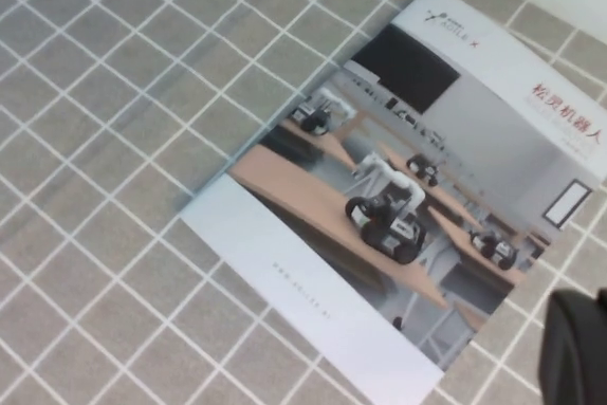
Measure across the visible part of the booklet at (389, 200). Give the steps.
Real size ≈ 28.4 cm
Edge pixels: (289, 322), (521, 43)
Size in the image = √((521 − 289)² + (322 − 43)²) = 363 px
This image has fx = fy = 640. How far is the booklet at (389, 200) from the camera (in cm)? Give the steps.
Depth = focal length × real size / size in the image = 640 × 28.4 / 363 = 50.1 cm
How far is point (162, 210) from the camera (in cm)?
46.4
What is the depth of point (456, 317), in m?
0.437
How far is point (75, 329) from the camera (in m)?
0.432
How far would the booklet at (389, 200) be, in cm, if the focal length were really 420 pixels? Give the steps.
Depth = focal length × real size / size in the image = 420 × 28.4 / 363 = 32.9 cm
